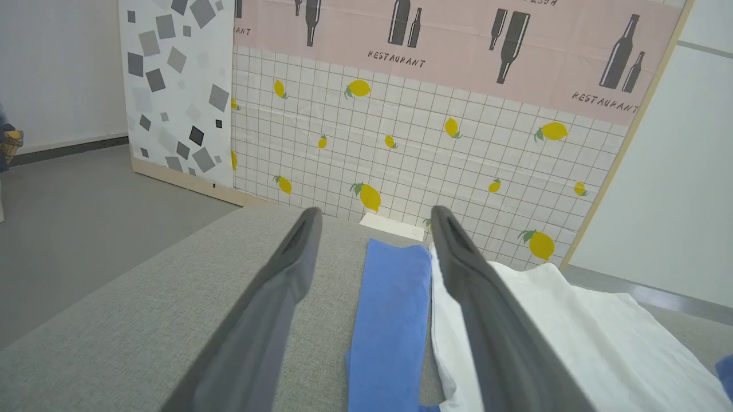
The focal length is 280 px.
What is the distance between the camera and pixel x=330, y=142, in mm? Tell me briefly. Roughly 1000 millimeters.
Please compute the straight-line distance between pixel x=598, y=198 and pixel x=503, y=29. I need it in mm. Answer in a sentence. I'd say 571 millimeters.
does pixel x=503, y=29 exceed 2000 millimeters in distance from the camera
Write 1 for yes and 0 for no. 0
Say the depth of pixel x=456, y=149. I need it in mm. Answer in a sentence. That's 896 millimeters.
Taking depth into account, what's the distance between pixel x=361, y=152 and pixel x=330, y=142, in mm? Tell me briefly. Roughly 119 millimeters in a straight line.
